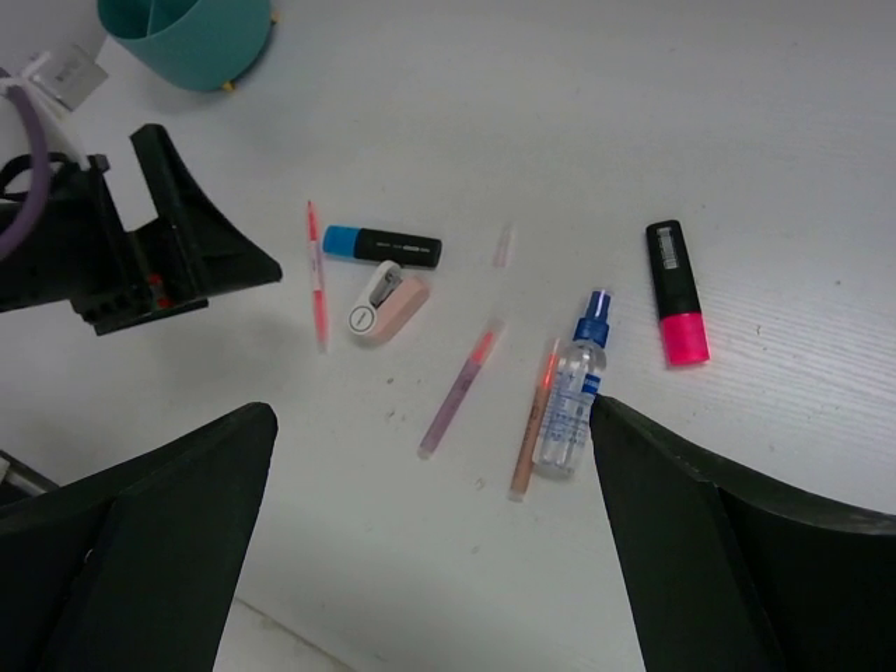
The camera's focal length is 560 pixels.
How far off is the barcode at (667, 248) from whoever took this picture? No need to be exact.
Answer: Roughly 39 centimetres.
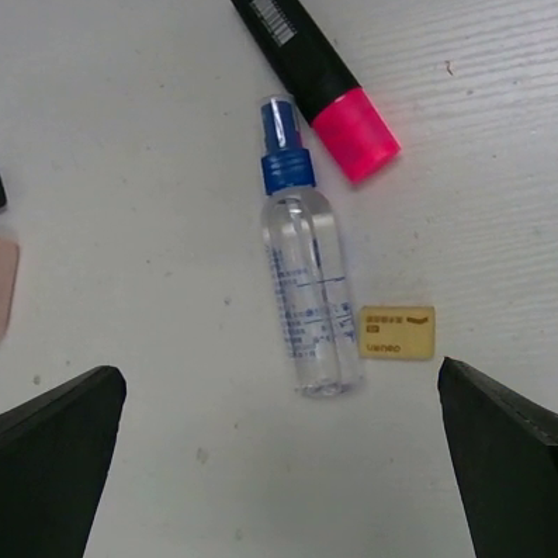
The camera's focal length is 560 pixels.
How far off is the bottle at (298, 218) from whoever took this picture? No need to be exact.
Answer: Roughly 24 centimetres.
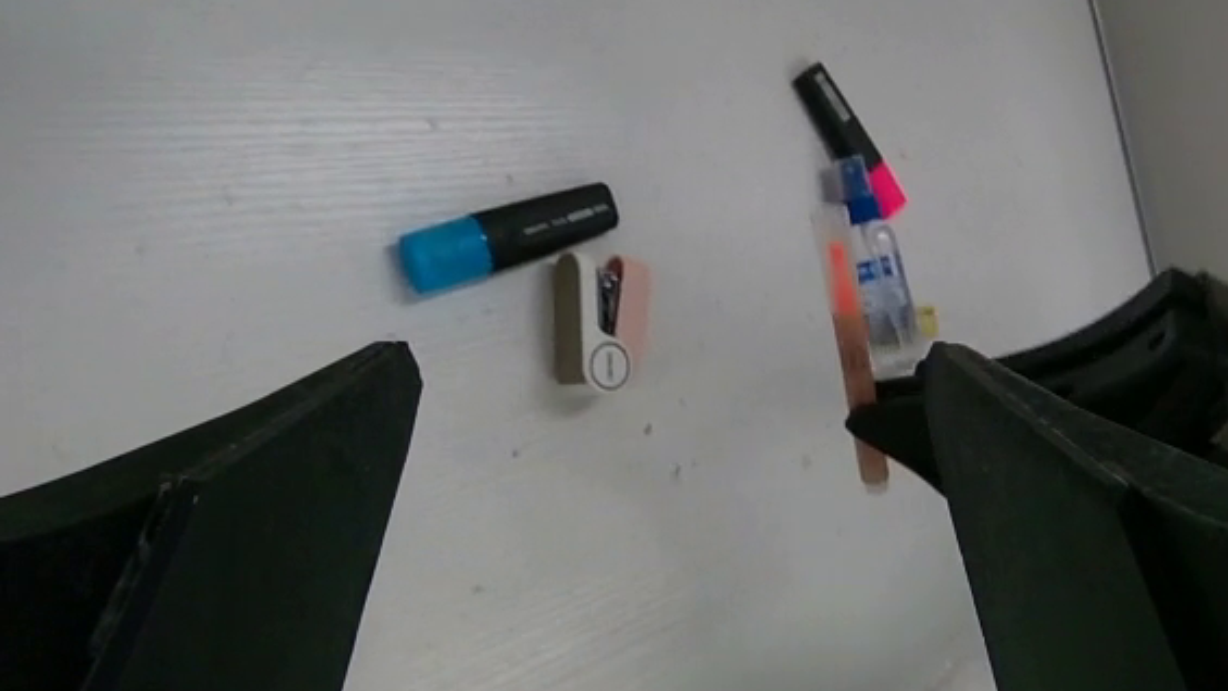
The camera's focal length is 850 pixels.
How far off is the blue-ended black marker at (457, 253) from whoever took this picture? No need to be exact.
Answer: Roughly 35 centimetres.
